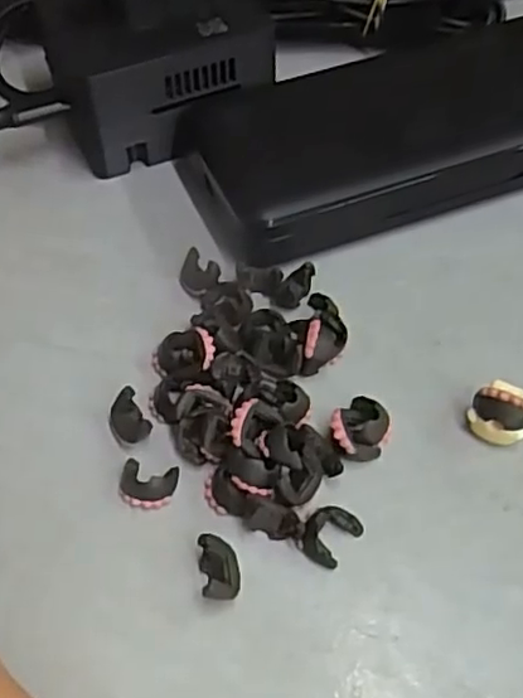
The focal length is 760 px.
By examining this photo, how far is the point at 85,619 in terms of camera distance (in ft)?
0.61

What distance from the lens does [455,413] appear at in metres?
0.23

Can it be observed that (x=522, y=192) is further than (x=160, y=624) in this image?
Yes

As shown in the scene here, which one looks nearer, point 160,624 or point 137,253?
point 160,624

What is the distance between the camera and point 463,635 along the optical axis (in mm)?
187

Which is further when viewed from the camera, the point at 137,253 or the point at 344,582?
the point at 137,253

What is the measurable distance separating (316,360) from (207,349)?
0.108ft

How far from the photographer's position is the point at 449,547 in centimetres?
20.1

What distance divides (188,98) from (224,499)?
156mm

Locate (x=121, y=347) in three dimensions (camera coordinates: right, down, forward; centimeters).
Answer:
(-4.5, -0.1, 24.3)

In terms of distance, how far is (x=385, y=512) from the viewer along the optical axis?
0.677ft

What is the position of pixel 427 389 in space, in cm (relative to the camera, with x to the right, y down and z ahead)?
(4.9, 1.2, 23.1)

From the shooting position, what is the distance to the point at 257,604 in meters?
0.19

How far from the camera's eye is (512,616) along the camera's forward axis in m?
0.19

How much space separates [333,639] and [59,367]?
0.381 feet

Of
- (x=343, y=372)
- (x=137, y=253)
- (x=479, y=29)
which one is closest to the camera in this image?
(x=343, y=372)

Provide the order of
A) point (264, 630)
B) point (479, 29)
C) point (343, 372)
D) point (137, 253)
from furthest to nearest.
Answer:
point (479, 29)
point (137, 253)
point (343, 372)
point (264, 630)

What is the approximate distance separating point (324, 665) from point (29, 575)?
0.256ft

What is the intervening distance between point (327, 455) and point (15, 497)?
0.09 meters

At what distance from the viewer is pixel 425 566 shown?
197 mm

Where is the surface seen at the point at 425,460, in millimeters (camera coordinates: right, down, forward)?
(46, 31, 217)

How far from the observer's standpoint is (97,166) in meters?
0.29
